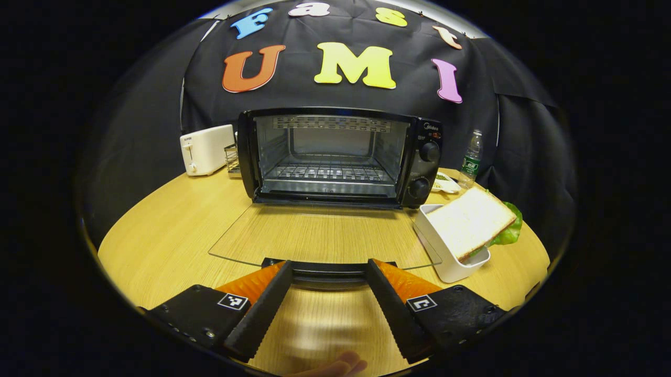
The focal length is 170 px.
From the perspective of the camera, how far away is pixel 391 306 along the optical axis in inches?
2.99

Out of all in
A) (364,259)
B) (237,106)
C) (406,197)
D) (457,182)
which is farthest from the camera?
(237,106)

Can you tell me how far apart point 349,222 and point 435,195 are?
0.250m

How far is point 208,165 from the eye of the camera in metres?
0.391

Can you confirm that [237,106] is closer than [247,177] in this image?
No

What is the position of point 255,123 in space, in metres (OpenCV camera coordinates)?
(-0.120, -0.120, 0.219)

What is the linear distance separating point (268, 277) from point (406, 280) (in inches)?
4.13

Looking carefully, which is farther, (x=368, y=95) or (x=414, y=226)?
(x=368, y=95)

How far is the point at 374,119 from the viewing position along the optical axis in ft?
0.707

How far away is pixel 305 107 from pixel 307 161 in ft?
0.693

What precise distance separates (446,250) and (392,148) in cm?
22.4

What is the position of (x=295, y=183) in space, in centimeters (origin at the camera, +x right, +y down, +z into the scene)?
(-6.8, -1.7, 29.8)

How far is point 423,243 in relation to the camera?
0.705 ft

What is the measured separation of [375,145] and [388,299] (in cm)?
40.8

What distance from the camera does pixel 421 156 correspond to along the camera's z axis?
229mm

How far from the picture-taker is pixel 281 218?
266 millimetres

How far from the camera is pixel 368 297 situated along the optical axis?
0.145 meters

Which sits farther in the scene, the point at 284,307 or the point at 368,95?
the point at 368,95

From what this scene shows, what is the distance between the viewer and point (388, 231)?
248mm

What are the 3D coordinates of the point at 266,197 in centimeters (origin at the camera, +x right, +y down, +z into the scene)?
(-11.9, 1.2, 27.8)

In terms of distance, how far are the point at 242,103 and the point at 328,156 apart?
1.606 ft

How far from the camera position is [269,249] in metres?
0.201

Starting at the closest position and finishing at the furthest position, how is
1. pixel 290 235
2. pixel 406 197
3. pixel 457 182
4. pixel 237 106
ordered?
pixel 290 235, pixel 406 197, pixel 457 182, pixel 237 106
